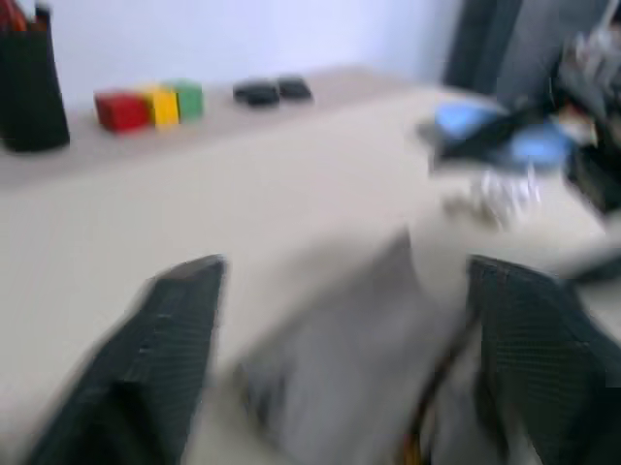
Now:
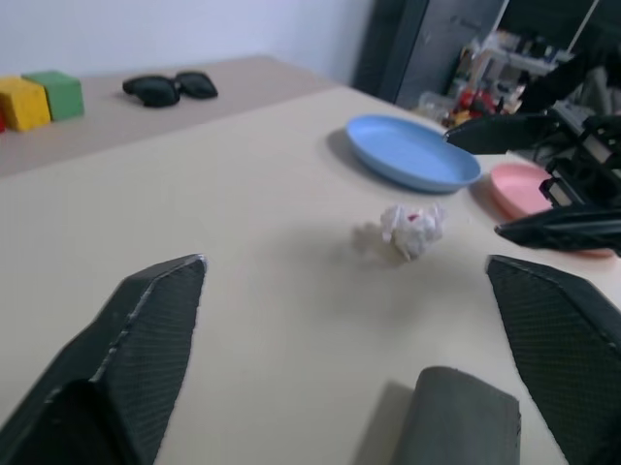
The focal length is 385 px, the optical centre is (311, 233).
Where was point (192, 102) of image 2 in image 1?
[290, 104]
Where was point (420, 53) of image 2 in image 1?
[514, 53]
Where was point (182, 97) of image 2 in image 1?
[282, 100]
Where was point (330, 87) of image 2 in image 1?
[418, 88]
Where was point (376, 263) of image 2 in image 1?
[465, 226]
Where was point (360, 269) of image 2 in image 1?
[448, 231]
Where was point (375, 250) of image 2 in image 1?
[464, 216]
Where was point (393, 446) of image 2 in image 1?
[480, 367]
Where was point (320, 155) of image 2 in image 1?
[409, 142]
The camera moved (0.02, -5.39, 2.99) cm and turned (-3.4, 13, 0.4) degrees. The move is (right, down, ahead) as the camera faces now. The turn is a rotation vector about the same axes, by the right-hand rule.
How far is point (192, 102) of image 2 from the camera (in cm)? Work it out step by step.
Same point in image 1: (290, 104)
Lens distortion: small
Without the rotation = (290, 104) rotated by (3.4, -13, -0.4) degrees = (197, 73)
Shift in y = 73 - 102 = -29 px
Pixels from centre = 73 - 233 = -160 px
Depth = (focal length · move down - pixels from centre · move ahead) / shift = (385 · (-5.39) - (-160) · 2.99) / (-29) = (-2075.15 - (-478.4)) / (-29) = -1596.75 / (-29) = 55.1 cm
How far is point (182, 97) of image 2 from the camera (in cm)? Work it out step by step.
Same point in image 1: (282, 100)
Lens distortion: small
Without the rotation = (282, 100) rotated by (3.4, -13, -0.4) degrees = (188, 68)
Shift in y = 68 - 97 = -29 px
Pixels from centre = 68 - 233 = -165 px
Depth = (focal length · move down - pixels from centre · move ahead) / shift = (385 · (-5.39) - (-165) · 2.99) / (-29) = (-2075.15 - (-493.35)) / (-29) = -1581.8 / (-29) = 54.5 cm
